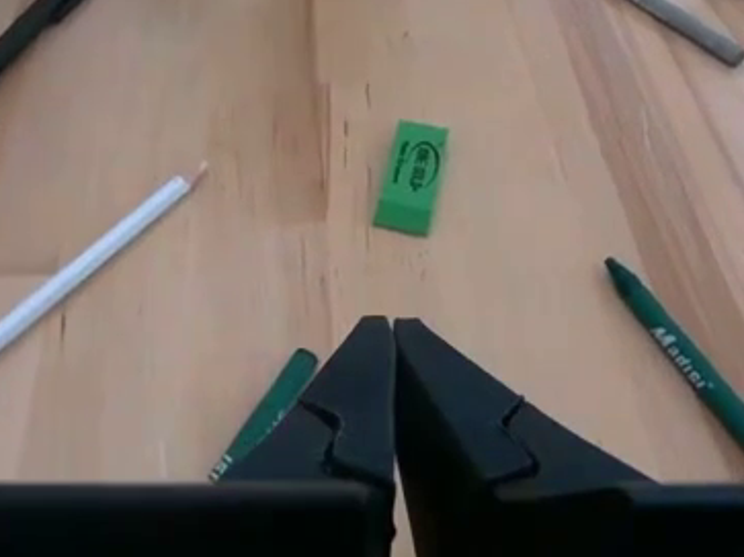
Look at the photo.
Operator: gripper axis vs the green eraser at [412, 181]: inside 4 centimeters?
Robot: Yes.
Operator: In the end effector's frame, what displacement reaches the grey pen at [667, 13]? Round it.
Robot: Right 0.15 meters, up 0.04 meters and forward 0.23 meters.
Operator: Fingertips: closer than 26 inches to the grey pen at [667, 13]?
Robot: Yes.
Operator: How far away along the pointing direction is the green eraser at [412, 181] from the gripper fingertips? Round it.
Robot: 0.14 meters.
